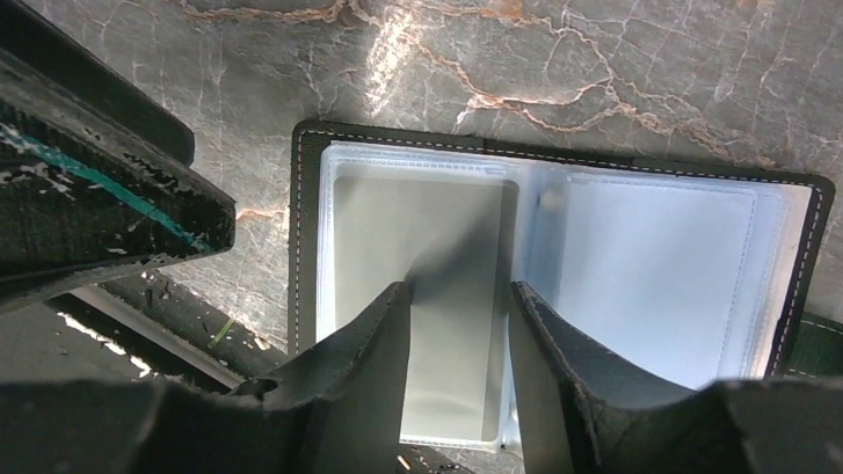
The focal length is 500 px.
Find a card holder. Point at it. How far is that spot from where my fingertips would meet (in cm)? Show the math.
Where the fingertips would meet: at (459, 292), depth ~ 14.9 cm
Card holder: at (662, 249), depth ~ 14.8 cm
Ahead = object depth - fingertip depth = 14.8 - 14.9 = -0.1 cm
Right of the fingertips ~ 6.0 cm
Down from the fingertips ~ -1.3 cm
Straight-line distance = sqrt(ahead**2 + right**2 + down**2) = sqrt((-0.1)**2 + 6.0**2 + (-1.3)**2) = 6.1 cm
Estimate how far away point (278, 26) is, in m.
0.147
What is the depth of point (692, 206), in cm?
14.5
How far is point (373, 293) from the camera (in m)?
0.159
